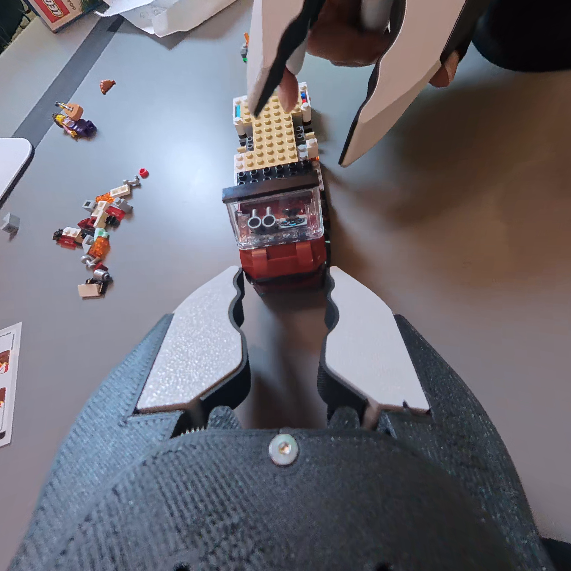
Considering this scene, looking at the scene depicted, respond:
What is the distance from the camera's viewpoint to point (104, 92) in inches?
10.84

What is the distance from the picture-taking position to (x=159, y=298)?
174 mm

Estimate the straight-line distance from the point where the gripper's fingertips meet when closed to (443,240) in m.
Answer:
0.106

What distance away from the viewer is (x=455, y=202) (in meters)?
0.165

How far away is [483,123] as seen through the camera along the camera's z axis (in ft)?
0.600

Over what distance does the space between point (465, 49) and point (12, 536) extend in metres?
0.370

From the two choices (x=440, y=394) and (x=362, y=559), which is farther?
(x=440, y=394)

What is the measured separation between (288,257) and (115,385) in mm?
89

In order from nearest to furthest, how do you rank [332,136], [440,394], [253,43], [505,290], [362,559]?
[362,559] → [440,394] → [253,43] → [505,290] → [332,136]

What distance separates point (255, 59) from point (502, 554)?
0.176 m

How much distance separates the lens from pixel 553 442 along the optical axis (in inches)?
4.49

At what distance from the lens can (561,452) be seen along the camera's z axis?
112 mm

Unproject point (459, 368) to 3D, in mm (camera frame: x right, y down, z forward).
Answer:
(95, 45, 131)

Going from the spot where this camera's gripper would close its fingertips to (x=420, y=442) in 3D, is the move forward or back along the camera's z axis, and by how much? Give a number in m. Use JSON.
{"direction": "back", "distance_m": 0.089}

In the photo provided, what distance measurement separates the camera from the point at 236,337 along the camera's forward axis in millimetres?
82

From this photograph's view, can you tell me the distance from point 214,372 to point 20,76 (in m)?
0.520

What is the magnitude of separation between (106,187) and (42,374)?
0.162m

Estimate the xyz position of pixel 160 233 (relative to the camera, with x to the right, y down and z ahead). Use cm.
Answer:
(-10.2, -4.3, 19.5)

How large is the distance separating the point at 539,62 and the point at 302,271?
25.9 centimetres

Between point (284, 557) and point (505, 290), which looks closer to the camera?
point (284, 557)

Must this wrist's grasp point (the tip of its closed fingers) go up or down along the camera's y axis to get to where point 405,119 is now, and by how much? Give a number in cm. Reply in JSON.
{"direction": "up", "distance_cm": 12.7}

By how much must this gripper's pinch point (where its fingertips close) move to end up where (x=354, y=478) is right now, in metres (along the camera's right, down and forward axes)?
(0.014, 0.046, -0.098)

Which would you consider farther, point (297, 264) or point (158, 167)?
point (158, 167)

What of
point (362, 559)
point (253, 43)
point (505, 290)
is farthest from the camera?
point (505, 290)

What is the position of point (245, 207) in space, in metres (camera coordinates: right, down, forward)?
(-0.021, -0.041, 0.125)

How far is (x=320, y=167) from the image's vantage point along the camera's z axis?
0.185 m

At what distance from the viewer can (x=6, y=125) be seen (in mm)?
285
